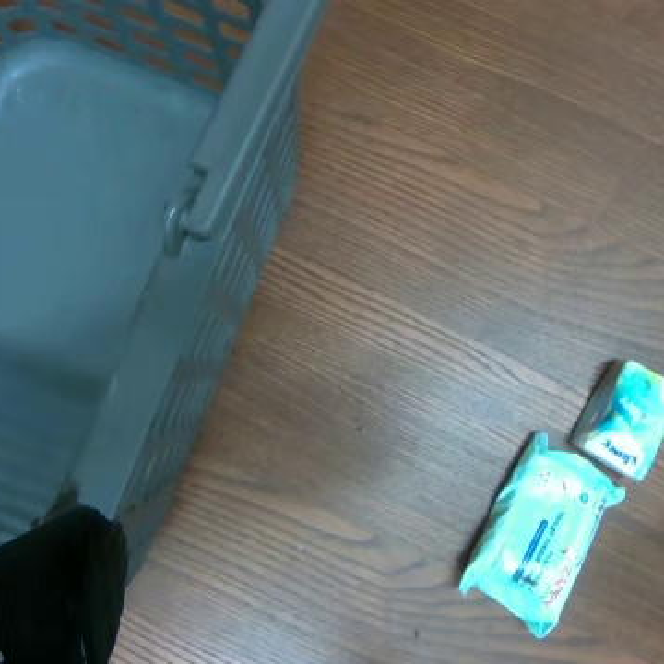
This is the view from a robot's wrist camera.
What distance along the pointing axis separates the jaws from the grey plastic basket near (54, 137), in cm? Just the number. 37.1
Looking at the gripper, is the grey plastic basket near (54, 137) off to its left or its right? left
